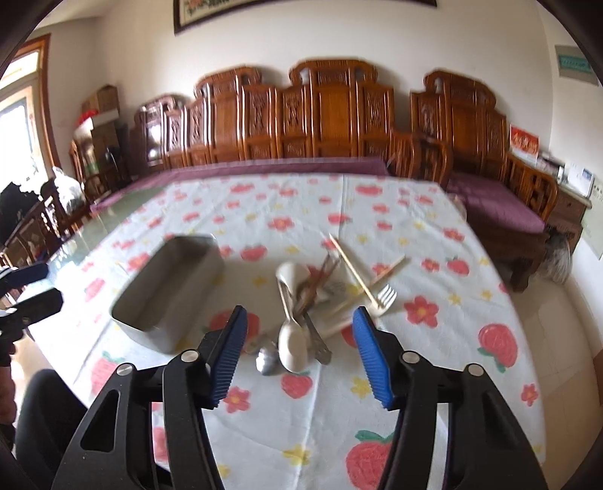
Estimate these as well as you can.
point-to-point distance the point at (218,224)–the point at (467,353) (cm) = 54.7
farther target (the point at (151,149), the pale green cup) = Not found.
white spoon in frame = Yep.
the tray distance from viewpoint (cm) = 36.5
line length the point at (386,377) to the point at (203,302) (cm) = 32.3
metal spoon visible = Yep.
